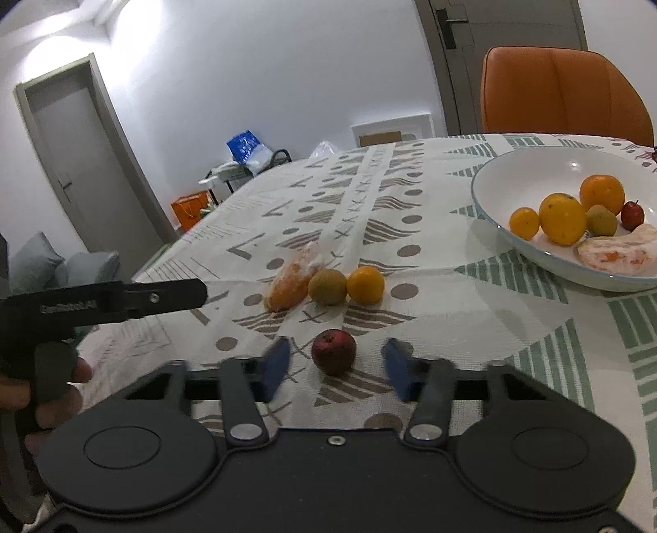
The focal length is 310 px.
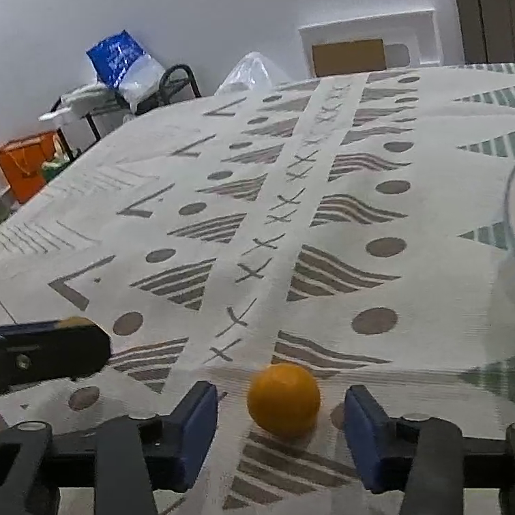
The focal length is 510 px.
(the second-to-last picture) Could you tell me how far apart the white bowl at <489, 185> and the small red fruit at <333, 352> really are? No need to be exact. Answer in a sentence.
The segment joining the white bowl at <489, 185> and the small red fruit at <333, 352> has a length of 19 cm.
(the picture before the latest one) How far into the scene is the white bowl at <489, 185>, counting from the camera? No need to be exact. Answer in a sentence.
The depth of the white bowl at <489, 185> is 23 cm.
